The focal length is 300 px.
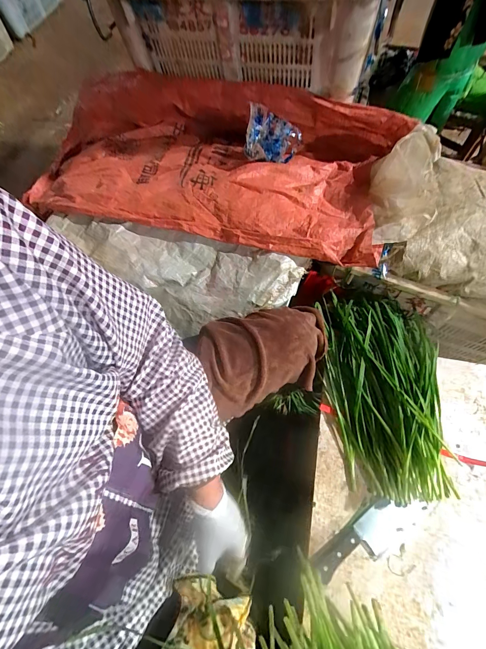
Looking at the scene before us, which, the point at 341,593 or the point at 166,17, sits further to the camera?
the point at 166,17

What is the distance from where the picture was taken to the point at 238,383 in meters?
0.50

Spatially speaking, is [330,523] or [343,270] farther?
[343,270]

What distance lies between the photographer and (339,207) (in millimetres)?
770

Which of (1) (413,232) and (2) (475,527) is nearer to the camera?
(2) (475,527)

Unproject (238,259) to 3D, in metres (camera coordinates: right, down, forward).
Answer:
(-0.010, -0.149, 0.688)

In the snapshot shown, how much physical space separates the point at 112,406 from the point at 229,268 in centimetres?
45.5

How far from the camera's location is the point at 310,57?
618mm

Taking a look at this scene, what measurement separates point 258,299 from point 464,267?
1.511 ft

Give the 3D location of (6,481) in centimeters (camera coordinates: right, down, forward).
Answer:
(-15.5, 10.3, 19.5)

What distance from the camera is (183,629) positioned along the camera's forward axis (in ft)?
1.39

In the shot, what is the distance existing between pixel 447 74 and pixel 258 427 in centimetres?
125.7

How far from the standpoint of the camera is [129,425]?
381 mm

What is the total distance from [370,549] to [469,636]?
0.17m

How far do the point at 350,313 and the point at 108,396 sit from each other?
0.60 metres

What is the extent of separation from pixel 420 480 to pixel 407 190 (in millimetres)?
618

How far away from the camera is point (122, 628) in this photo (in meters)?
0.39

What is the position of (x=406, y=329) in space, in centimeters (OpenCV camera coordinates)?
(38.2, 1.2, 69.6)

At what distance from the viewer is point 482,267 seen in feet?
2.14

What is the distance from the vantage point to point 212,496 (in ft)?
1.33

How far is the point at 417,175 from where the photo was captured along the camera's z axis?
685 millimetres
